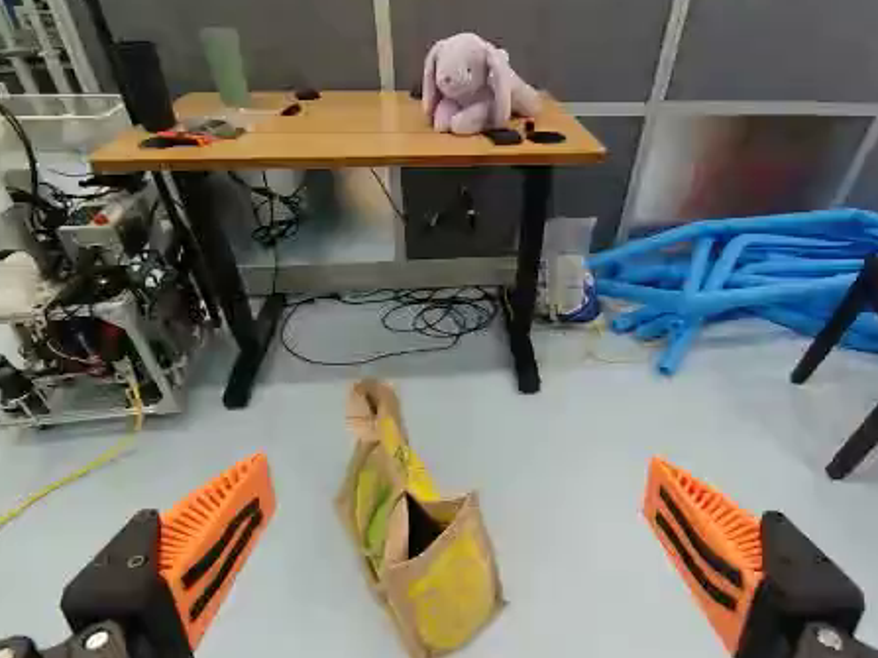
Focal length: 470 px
Which one's further back, the bag near (421, 582) or the plush rabbit? Use a full sentence.
Between the bag near (421, 582) and the plush rabbit, the greater distance from the camera belongs to the plush rabbit.
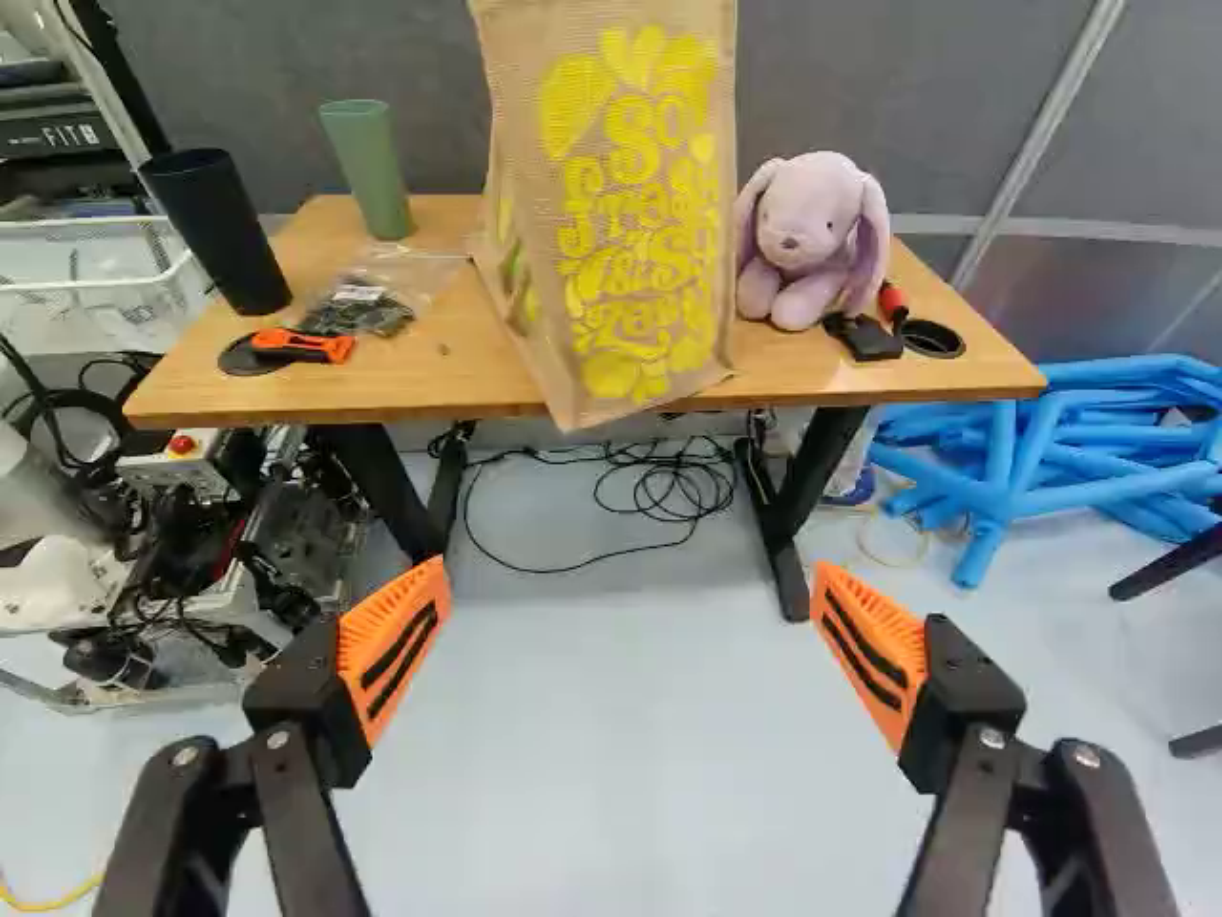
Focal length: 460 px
Which one's further back, the plastic packet or the bag near (604, 253)? Use a full sentence.
Between the plastic packet and the bag near (604, 253), the greater distance from the camera belongs to the plastic packet.
